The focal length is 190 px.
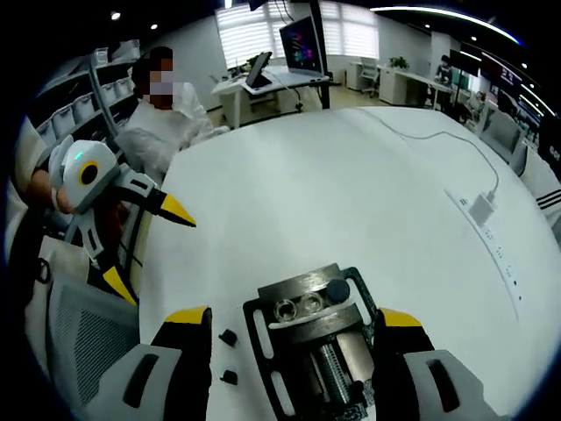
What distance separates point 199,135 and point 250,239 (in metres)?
0.790

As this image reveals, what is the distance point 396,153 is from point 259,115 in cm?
286.9

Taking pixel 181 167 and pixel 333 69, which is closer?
pixel 181 167

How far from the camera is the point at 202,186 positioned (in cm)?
34.8

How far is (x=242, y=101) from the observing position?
2.315 meters

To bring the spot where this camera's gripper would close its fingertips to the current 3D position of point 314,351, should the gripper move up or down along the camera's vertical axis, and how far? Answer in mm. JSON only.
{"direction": "down", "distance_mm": 49}

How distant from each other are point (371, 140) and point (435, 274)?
1.089ft

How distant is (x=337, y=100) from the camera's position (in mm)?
2772

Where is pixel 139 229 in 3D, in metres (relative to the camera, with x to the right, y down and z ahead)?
(-1.502, 0.068, 1.431)

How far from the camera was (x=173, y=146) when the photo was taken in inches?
25.37

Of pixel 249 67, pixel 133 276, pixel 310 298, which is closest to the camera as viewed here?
pixel 310 298

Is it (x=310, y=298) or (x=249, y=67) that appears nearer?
(x=310, y=298)

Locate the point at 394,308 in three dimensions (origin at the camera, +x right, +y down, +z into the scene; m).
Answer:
(0.120, 0.097, 0.170)

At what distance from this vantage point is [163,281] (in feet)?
0.728

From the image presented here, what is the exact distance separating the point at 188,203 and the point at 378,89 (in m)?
4.180

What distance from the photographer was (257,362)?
0.495 feet

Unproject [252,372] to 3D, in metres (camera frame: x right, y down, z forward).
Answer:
(-0.038, 0.157, 0.146)

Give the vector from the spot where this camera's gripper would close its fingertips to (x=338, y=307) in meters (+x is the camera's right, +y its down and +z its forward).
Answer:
(0.038, 0.009, 0.015)

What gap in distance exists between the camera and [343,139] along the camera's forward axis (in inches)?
15.45

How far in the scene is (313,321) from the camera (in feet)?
0.453

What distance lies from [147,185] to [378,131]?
0.519 m

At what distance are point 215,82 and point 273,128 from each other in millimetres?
3765

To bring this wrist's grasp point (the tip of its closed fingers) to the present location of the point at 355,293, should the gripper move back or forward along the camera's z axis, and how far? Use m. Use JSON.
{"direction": "forward", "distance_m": 0.061}

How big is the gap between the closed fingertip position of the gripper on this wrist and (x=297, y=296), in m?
0.029

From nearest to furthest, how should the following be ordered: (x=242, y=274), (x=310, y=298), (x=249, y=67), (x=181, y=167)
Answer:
(x=310, y=298) → (x=242, y=274) → (x=181, y=167) → (x=249, y=67)

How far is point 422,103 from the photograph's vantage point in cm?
246.5

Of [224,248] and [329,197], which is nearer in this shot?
[224,248]
